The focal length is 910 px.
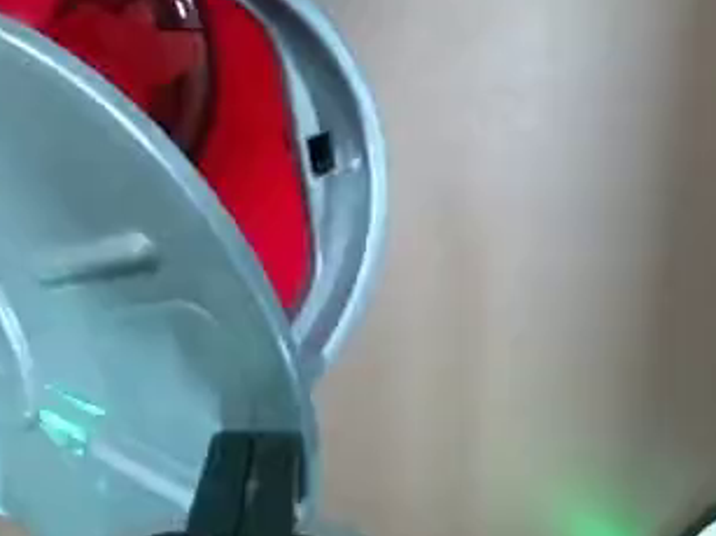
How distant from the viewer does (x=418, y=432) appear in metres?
0.588

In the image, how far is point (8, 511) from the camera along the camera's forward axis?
220mm

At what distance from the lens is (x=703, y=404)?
70.4cm

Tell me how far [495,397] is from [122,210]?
1.549 feet

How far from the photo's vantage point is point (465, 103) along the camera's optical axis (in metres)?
0.507

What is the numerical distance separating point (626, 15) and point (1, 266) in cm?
44.3

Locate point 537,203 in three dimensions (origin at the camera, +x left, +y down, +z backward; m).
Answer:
(-0.109, -0.040, -0.558)

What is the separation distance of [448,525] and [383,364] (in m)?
0.148

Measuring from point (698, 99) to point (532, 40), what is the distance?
14.1cm

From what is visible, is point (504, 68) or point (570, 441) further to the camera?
point (570, 441)

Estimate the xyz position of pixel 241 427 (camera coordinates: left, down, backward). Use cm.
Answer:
(2.2, 2.9, -17.1)

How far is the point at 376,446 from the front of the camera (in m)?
0.577

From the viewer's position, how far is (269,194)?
287mm

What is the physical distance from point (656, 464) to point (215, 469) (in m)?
0.630

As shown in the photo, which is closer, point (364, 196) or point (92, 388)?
point (92, 388)

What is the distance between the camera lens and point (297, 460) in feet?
0.495

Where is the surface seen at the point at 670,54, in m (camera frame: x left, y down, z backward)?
(-0.192, -0.132, -0.558)

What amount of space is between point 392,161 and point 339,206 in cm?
23.0

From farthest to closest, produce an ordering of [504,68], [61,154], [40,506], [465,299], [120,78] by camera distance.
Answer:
1. [465,299]
2. [504,68]
3. [120,78]
4. [40,506]
5. [61,154]

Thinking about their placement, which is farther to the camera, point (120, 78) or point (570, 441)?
point (570, 441)

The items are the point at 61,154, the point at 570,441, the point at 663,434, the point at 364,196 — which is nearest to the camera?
the point at 61,154

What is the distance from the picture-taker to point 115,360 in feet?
0.593

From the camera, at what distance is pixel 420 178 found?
1.682ft
